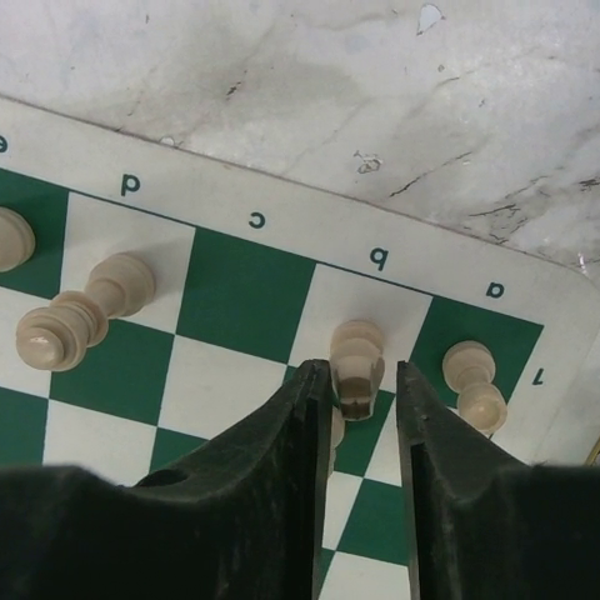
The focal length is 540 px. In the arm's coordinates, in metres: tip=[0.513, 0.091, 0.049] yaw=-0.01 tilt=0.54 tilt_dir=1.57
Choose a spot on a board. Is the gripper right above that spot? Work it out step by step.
Board: pixel (280, 259)
Going straight down, the gripper lands at: (362, 370)
Offset right in the image: about -0.025 m
Offset up in the image: about 0.026 m
Image right, in the arm's axes = (cos(yaw), sin(yaw)) = (cos(-0.01), sin(-0.01)) = (1.000, -0.010)
Image up, in the arm's axes = (-sin(yaw), cos(yaw)) = (0.010, 1.000)
Move = offset right * image right + offset up * image up = -0.025 * (1.000, -0.010) + 0.026 * (0.010, 1.000) = (-0.025, 0.026) m
Target = tip + move = (0.513, 0.091) + (-0.025, 0.026) = (0.488, 0.117) m
Length of the move = sqrt((-0.025)^2 + 0.026^2) = 0.036 m
Lined up (within 0.02 m)? 0.036 >= 0.02, so no
